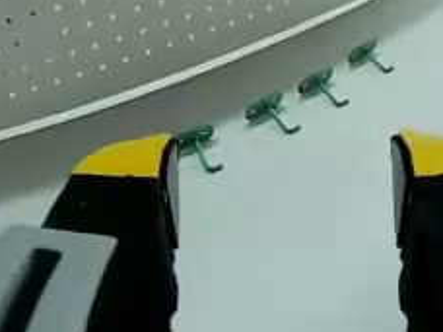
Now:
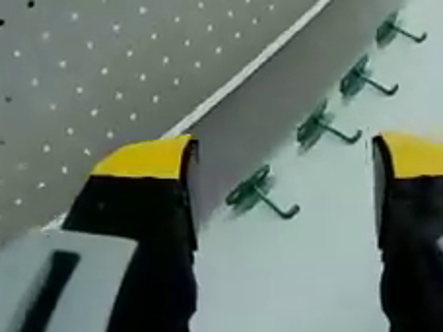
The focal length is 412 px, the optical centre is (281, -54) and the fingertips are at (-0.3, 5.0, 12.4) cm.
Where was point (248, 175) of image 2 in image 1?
[192, 129]
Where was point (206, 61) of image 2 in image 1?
[199, 35]
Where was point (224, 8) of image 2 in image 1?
out of view
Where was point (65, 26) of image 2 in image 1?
out of view
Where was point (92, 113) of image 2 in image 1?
[93, 45]
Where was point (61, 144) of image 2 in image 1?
[61, 61]
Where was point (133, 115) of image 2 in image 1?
[125, 58]
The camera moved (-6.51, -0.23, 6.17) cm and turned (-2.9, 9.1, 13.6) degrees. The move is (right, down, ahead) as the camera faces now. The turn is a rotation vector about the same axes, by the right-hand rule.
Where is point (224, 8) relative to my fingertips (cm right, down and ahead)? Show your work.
Match in image 1: out of view, so can't triangulate
Depth by eye: about 37.2 cm
Right of the camera = (x - centre x) * depth / focal length = (224 - 281) * 37.2 / 412 = -5.1 cm
Down from the camera = (y - centre y) * depth / focal length = (8 - (-54)) * 37.2 / 412 = 5.6 cm
From the fingertips = (right, down, depth) - fingertips = (-5.1, 5.6, 37.2) - (-0.3, 5.0, 12.4) = (-4.8, 0.6, 24.8) cm
Would the fingertips close on that exact spot? no
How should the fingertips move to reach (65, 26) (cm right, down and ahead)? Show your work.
Match in image 1: out of view, so can't triangulate
Depth by eye: about 25.8 cm
Right of the camera: about -15.2 cm
Down from the camera: about 5.6 cm
From the fingertips = (right, down, depth) - fingertips = (-15.2, 5.6, 25.8) - (-0.3, 5.0, 12.4) = (-14.9, 0.6, 13.4) cm
Would the fingertips close on that exact spot? no
